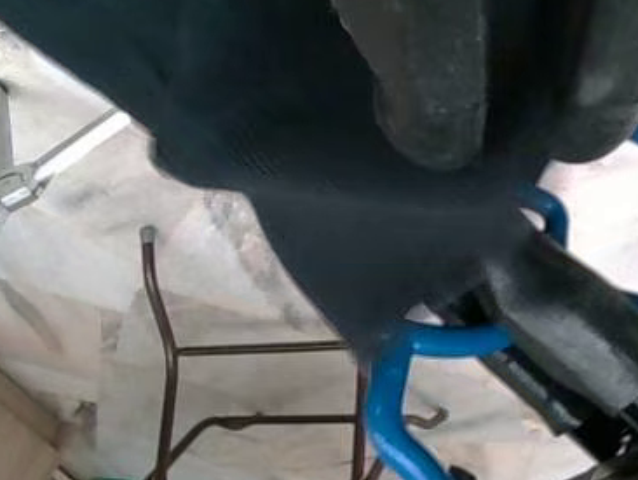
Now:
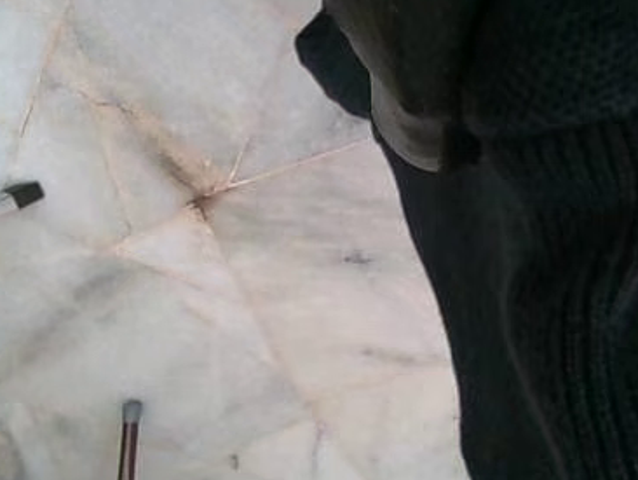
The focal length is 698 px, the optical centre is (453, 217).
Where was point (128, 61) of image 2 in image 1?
out of view
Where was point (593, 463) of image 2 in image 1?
on the gripper
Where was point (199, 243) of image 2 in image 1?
hidden
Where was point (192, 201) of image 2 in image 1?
hidden
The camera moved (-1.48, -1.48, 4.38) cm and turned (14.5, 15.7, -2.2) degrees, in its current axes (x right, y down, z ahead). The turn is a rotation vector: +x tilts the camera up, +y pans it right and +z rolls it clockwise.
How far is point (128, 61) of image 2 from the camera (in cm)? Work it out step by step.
In image 1: out of view, so can't triangulate
Estimated depth ~ 77.8 cm
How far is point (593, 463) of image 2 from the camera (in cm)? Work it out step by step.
In image 1: it moves with the camera, so can't triangulate
Estimated depth ~ 6.3 cm
